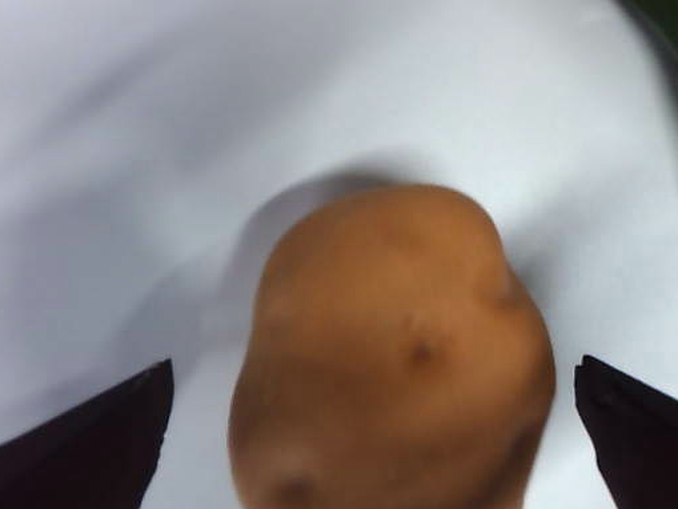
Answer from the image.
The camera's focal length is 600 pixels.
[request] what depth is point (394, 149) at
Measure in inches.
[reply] Depth: 6.5 in.
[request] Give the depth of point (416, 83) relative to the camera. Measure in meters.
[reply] 0.164 m or so.
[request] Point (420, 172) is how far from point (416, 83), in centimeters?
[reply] Best guess: 2.4 cm.
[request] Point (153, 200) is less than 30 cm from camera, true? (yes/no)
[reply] Yes
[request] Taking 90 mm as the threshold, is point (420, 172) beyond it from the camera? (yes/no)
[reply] Yes
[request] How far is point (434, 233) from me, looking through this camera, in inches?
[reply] It's about 4.3 in away.
